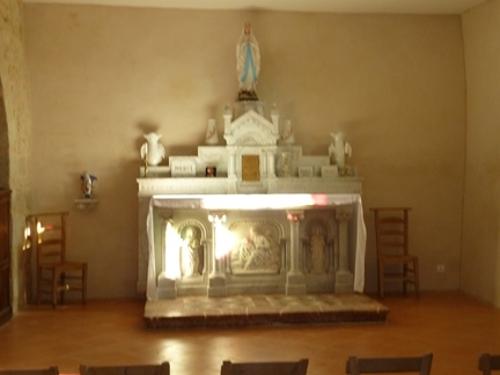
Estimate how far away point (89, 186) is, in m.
8.346
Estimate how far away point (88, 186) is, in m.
8.346
